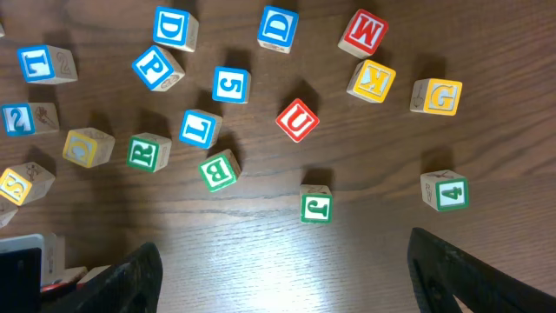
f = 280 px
(1) In a pixel editor, which arrow, left or right, would you hold to drag a marker placed on the cube at 445,188 over to the block at 89,143?
Solution: left
(2) Is it false or true that the block at 89,143 lies on the side of the cube at 445,188 opposite the right?
Solution: true
